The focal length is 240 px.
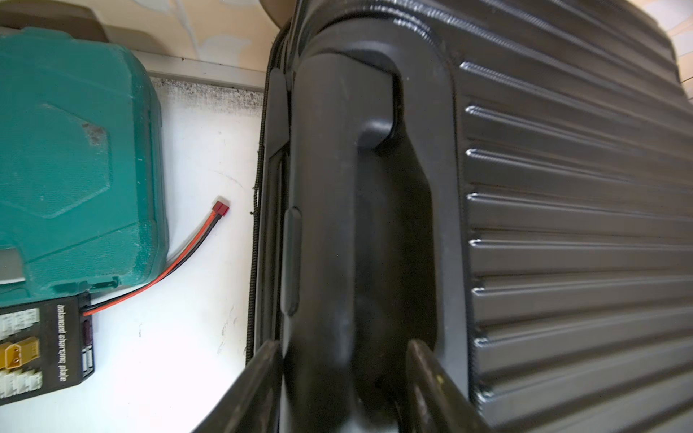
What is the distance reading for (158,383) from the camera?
228 millimetres

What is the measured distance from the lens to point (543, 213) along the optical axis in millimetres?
132

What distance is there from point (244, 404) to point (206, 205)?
239 millimetres

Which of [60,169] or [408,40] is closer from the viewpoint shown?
[408,40]

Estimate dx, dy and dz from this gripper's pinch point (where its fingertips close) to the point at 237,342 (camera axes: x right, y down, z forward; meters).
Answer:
(-0.113, 0.076, 0.160)

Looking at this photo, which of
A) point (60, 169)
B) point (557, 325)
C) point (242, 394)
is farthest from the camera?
point (60, 169)

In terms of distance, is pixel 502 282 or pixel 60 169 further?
pixel 60 169

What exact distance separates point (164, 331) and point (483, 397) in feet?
0.887

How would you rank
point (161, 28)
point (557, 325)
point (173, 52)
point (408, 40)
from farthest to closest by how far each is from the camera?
point (173, 52) > point (161, 28) > point (557, 325) > point (408, 40)

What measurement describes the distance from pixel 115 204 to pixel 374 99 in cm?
21.6

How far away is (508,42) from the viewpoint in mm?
132

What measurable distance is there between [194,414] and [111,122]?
259 millimetres

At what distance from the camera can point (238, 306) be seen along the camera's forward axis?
10.21 inches

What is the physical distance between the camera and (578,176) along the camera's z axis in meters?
0.144

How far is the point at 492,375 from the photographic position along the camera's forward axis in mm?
113

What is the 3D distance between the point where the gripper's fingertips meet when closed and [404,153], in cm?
8.0

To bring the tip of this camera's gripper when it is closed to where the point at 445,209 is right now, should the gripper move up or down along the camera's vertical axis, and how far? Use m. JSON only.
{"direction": "up", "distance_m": 0.052}

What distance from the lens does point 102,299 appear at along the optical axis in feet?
0.720

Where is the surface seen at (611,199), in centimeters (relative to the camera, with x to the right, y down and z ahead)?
(17.0, -0.9, 15.4)

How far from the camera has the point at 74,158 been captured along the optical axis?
0.604ft

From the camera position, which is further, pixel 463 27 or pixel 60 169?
pixel 60 169

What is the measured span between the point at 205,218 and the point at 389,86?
9.22 inches

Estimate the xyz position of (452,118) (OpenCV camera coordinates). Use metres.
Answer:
(0.049, -0.041, 0.110)

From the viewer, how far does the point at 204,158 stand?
26.6cm

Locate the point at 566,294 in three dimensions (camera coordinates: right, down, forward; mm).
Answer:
(122, 41, 133)

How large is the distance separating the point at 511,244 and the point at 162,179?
292mm

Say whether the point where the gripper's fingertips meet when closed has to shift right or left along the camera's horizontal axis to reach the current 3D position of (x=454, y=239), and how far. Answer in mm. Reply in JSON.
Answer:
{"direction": "right", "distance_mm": 46}
